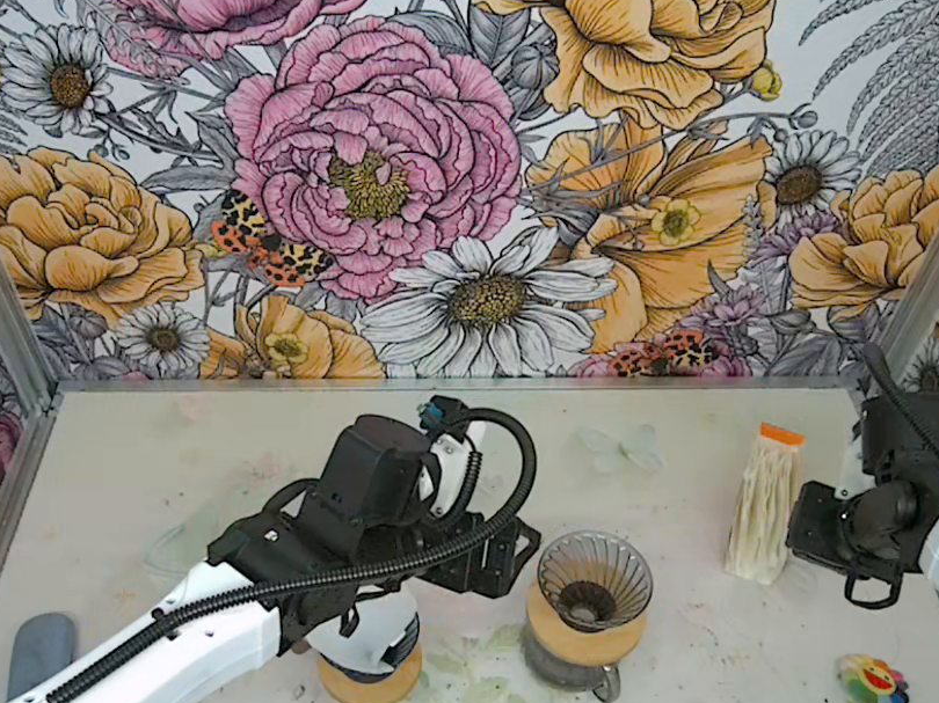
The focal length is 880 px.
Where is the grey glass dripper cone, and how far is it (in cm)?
(602, 583), 89.7 cm
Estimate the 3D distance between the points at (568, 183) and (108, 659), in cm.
79.0
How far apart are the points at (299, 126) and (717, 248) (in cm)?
53.4
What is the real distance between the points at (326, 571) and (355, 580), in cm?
4.3
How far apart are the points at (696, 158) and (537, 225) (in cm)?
19.7
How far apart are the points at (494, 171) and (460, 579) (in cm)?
55.9
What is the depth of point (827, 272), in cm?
114.7
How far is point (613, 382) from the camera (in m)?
1.295
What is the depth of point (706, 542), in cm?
115.0
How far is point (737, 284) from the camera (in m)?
1.160
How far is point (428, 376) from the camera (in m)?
1.278
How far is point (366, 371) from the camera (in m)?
1.263
